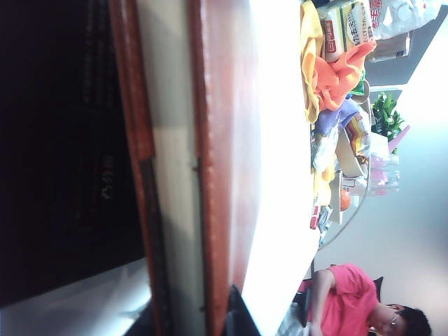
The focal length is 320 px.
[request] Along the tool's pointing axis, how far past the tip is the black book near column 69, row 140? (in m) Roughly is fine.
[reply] 0.05
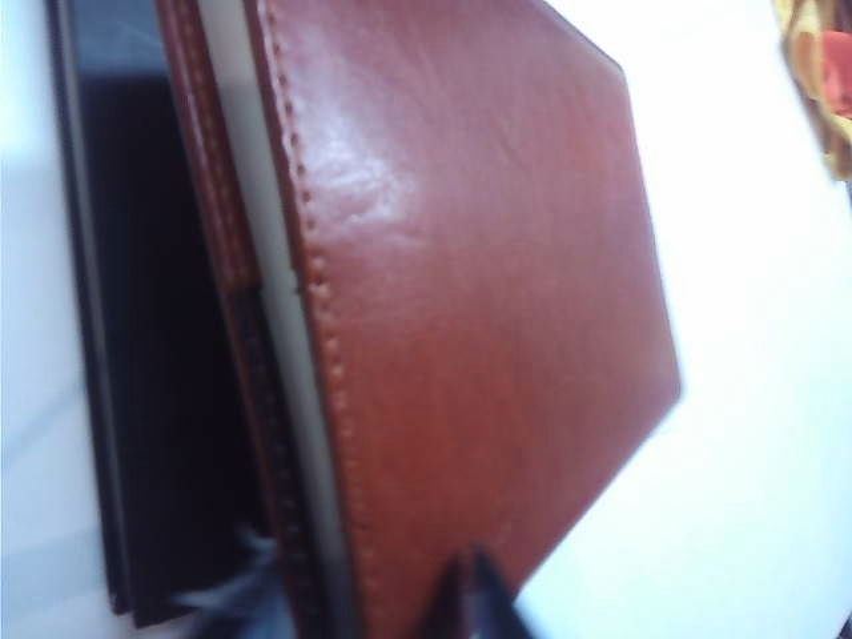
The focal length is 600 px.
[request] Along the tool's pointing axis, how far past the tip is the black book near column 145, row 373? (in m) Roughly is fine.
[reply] 0.06
